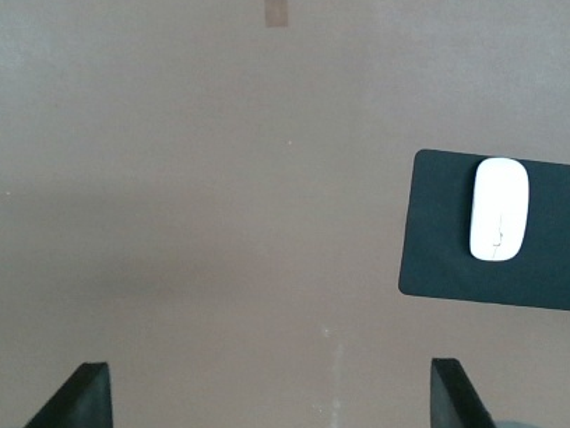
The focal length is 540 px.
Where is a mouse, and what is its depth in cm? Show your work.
Location: (499, 209)
Edge pixels: (495, 260), (503, 158)
Span in the image = √((503 − 495)² + (260 − 158)²) = 102 px
Physical span ≈ 11.0 cm
Distance from the camera = focal length × physical span ÷ span in the image = 540 × 11.0 ÷ 102 = 58.2 cm
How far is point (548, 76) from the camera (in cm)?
57.8
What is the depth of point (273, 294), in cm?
59.8
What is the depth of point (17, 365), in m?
0.60
